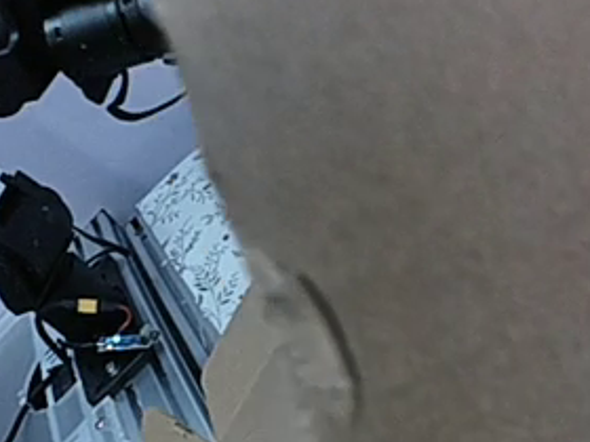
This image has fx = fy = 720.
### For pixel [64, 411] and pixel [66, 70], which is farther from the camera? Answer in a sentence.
Pixel [64, 411] lies farther out.

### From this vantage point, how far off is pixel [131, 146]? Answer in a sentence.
I'd say 795 mm.

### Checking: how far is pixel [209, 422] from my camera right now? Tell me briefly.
Looks like 443 mm.

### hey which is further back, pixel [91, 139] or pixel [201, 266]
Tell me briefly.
Probably pixel [91, 139].

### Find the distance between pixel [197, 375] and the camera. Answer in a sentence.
That's 494 mm.

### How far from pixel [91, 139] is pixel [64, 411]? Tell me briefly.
Around 328 mm, point to point.

